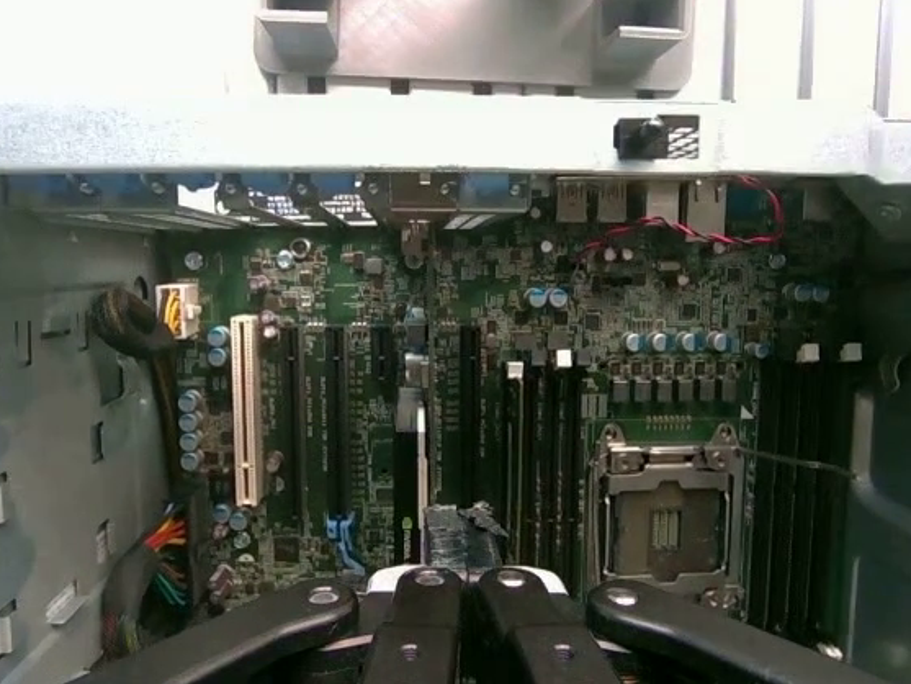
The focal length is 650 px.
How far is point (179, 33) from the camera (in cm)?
29.5
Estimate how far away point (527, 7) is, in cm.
30.4
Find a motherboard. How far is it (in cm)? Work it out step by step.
Position in the image: (540, 373)
Opposite edges: (181, 390), (760, 396)
Apparent size = √((760 − 181)² + (396 − 390)²) = 579 px
True size ≈ 27.4 cm
Distance = focal length × true size / apparent size = 650 × 27.4 / 579 = 30.8 cm
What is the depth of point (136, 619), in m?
0.239
